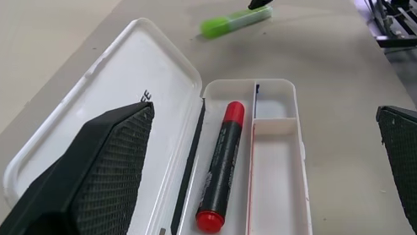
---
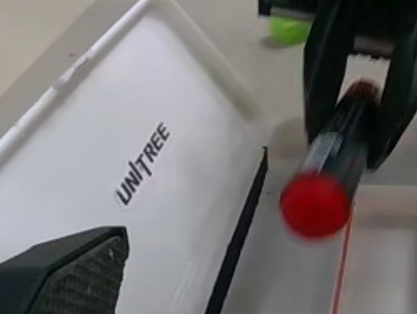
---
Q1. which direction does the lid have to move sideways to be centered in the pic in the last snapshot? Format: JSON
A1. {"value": "right"}

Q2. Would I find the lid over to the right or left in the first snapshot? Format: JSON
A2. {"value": "left"}

